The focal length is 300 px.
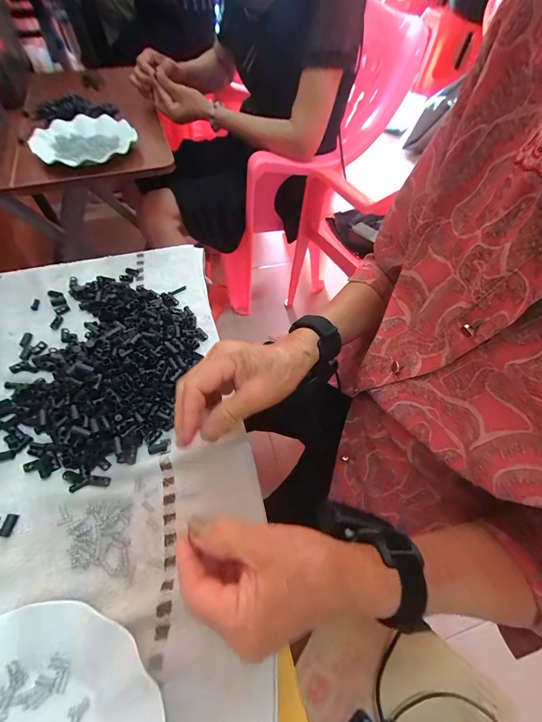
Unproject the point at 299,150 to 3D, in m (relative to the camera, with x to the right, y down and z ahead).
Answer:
(0.062, -0.458, 0.642)

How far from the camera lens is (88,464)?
0.977 feet

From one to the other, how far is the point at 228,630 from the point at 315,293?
1.052m

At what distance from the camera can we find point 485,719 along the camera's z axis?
396mm

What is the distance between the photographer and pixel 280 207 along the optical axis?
2.473 ft

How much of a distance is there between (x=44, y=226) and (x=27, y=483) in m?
0.637

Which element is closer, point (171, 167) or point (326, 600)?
point (326, 600)

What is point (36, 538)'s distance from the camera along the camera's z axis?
0.266 metres

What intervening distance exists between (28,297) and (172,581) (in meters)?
0.409

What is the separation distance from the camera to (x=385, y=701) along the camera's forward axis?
41.6 centimetres

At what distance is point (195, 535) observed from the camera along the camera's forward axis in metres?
0.221

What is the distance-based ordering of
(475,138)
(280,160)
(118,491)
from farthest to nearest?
(280,160)
(118,491)
(475,138)

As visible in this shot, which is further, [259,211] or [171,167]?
[259,211]

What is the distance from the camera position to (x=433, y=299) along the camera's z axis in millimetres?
271

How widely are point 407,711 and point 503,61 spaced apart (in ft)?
2.291

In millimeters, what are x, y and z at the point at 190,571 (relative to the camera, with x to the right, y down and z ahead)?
(-57, 149, 208)

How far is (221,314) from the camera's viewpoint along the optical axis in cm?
104.4

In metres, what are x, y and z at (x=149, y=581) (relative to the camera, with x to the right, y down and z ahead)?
(-0.104, 0.189, 0.253)

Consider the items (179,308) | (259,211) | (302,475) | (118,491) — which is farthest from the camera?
(259,211)

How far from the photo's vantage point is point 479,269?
21.4cm

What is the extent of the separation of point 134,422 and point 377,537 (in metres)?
0.252

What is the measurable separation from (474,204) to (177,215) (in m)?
0.680

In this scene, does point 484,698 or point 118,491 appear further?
point 484,698
